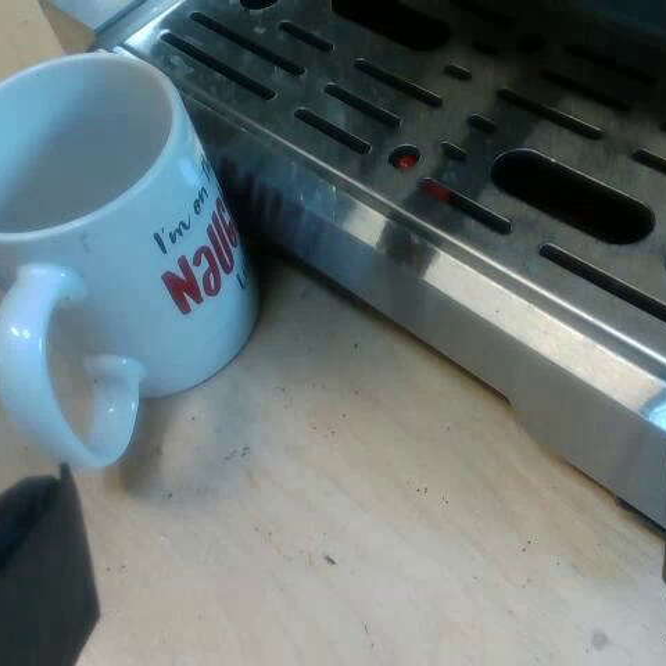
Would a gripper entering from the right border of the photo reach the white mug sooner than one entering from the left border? No.
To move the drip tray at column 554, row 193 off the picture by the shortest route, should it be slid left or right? Right.
